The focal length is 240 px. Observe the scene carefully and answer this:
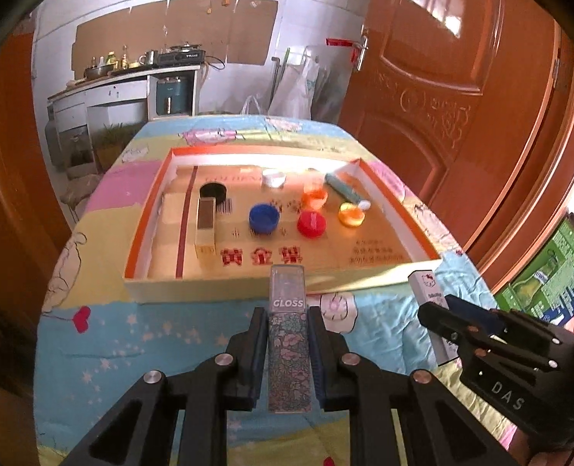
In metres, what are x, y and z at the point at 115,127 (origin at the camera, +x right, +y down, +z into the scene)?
(-1.367, -0.885, 1.398)

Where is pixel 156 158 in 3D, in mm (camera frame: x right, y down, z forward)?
(-216, -128, 336)

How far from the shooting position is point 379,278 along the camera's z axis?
7.96 inches

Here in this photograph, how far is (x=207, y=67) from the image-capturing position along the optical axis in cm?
147.5

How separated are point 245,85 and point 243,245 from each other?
6.506 ft

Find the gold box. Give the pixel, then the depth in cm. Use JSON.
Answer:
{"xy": [206, 230], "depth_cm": 20.1}

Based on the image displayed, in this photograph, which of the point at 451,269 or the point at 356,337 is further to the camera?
the point at 451,269

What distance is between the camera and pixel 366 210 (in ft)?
0.989

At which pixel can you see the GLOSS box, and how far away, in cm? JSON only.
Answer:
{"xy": [289, 338], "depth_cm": 10.5}

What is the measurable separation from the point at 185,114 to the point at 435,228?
1.690 m

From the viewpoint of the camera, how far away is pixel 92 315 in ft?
0.446

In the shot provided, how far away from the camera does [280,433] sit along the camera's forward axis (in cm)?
11.0

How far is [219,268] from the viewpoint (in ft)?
0.650

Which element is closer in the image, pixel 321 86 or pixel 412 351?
pixel 412 351

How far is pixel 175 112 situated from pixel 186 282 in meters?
1.700

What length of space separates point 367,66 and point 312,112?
82.4cm

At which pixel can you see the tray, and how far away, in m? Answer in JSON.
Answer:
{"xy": [229, 288], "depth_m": 0.166}

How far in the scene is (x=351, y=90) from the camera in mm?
918

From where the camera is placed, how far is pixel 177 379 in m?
0.067

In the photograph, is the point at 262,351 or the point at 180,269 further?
the point at 180,269
